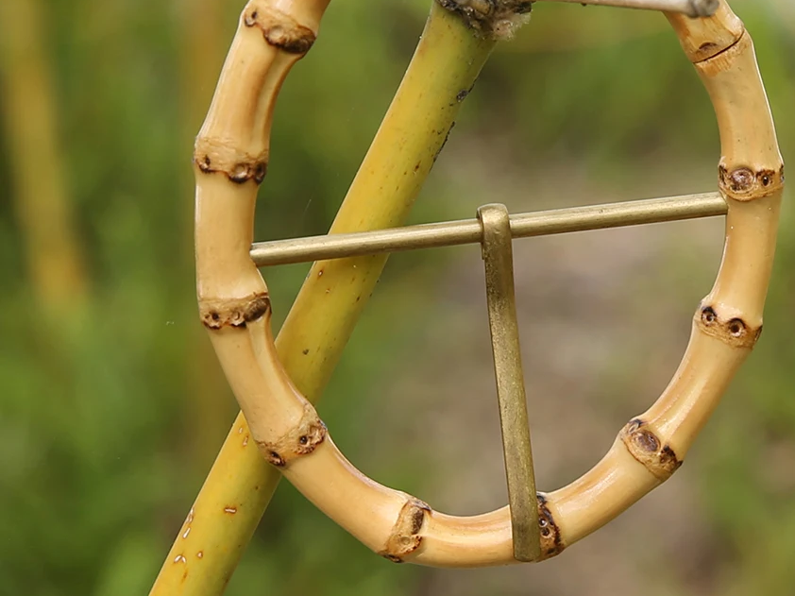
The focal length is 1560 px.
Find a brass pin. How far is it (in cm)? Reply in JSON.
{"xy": [472, 230], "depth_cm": 20.8}
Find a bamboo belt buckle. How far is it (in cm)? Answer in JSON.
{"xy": [495, 229], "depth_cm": 20.8}
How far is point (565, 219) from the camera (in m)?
0.21
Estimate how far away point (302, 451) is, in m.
0.21
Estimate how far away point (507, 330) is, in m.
0.21
